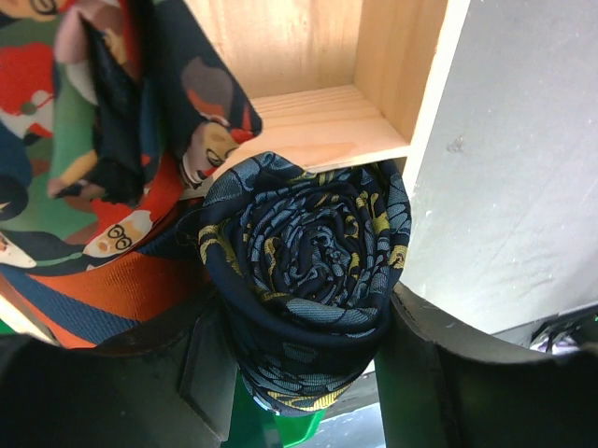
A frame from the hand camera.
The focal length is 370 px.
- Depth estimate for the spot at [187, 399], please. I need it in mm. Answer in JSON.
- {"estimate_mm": 70}
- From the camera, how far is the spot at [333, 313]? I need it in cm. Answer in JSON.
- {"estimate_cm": 8.8}
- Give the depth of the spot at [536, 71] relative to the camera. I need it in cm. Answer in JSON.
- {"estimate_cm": 20.0}
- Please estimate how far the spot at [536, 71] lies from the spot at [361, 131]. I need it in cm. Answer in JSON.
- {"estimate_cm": 13.3}
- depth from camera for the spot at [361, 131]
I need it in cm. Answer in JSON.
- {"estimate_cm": 13.9}
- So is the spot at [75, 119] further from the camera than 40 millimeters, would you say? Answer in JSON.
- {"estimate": true}
